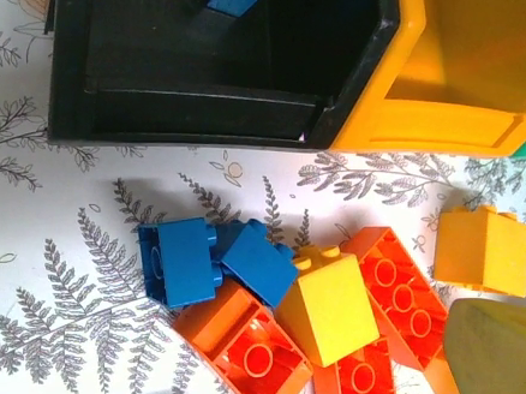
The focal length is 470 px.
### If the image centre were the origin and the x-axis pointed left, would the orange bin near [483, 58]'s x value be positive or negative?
Negative.

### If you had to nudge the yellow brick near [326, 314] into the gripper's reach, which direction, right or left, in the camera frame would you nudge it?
Left.

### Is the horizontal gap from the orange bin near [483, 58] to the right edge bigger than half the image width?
No.

